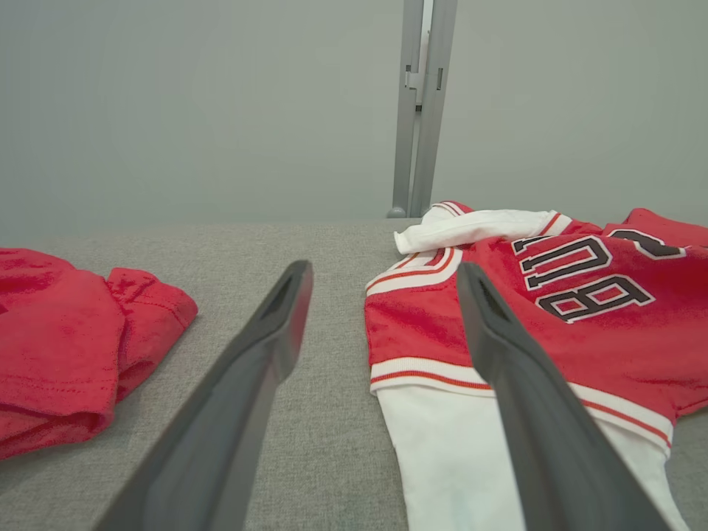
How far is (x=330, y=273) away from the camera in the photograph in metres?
0.312

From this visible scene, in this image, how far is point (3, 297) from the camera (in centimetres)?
25.7

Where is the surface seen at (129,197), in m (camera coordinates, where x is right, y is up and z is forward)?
(-0.415, 0.127, 0.680)

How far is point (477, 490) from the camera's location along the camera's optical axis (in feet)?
0.547

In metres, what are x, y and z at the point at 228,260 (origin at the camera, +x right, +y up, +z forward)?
(-0.113, 0.005, 0.332)

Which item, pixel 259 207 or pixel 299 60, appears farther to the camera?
pixel 259 207

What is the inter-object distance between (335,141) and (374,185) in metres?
0.112

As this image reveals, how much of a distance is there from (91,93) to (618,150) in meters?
0.958

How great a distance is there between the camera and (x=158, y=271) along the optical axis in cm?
32.0

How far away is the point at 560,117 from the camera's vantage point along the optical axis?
639 mm

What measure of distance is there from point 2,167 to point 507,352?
0.873 meters

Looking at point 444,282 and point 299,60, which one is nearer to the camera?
point 444,282

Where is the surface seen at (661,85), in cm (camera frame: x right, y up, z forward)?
(57.2, 33.5, 61.3)

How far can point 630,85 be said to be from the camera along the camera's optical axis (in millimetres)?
611

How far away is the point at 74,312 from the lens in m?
0.213

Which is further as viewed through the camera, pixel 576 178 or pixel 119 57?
pixel 576 178

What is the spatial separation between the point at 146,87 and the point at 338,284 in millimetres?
524

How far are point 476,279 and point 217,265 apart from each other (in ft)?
0.903

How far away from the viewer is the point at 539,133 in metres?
0.655

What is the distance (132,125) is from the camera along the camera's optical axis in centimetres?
61.1

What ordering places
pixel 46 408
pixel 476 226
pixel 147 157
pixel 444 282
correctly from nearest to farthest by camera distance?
1. pixel 46 408
2. pixel 444 282
3. pixel 476 226
4. pixel 147 157

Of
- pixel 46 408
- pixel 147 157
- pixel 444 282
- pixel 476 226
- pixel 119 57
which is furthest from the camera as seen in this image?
pixel 147 157

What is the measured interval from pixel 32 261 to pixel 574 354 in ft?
1.307
